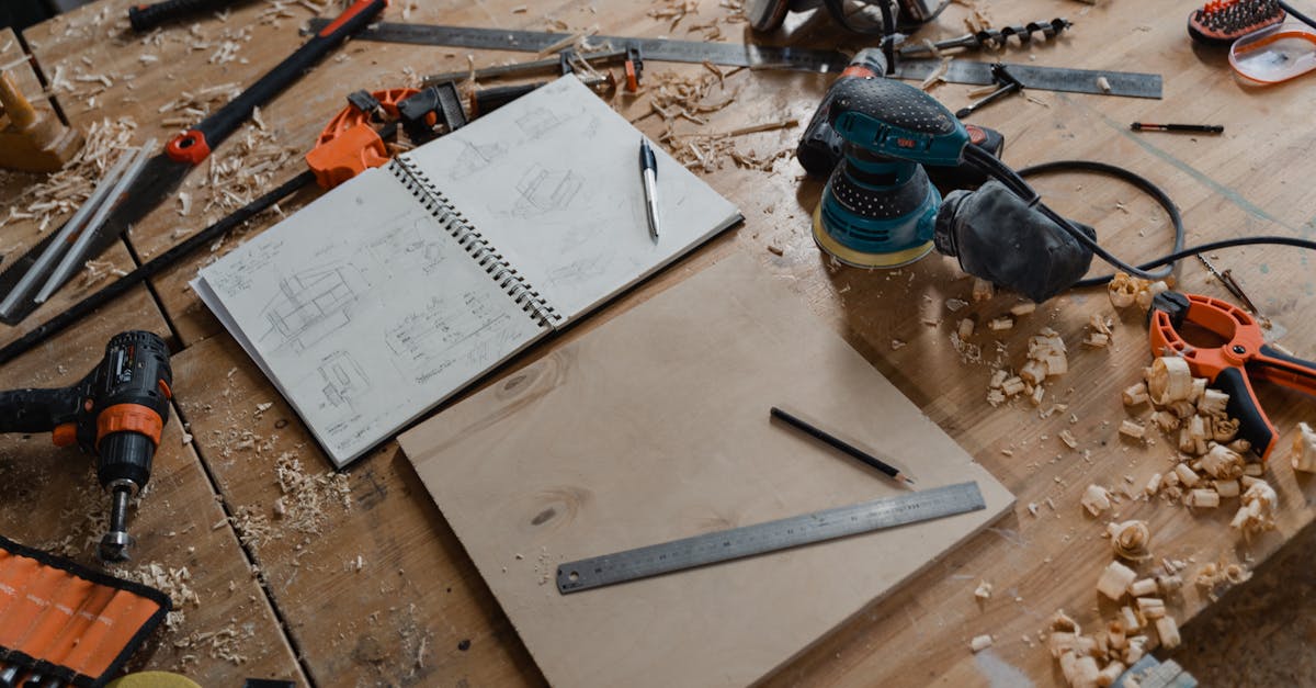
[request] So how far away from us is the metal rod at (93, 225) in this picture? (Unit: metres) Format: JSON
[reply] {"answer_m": 1.124}
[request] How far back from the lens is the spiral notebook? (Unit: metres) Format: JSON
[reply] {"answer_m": 1.070}
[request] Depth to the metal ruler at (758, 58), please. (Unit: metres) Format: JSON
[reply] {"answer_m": 1.229}
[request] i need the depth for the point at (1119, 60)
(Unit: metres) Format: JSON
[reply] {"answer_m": 1.199}
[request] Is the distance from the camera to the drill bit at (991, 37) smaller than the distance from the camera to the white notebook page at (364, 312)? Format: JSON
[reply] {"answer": false}
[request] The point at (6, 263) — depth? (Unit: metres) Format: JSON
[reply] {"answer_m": 1.112}
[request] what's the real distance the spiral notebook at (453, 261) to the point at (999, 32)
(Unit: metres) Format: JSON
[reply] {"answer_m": 0.607}
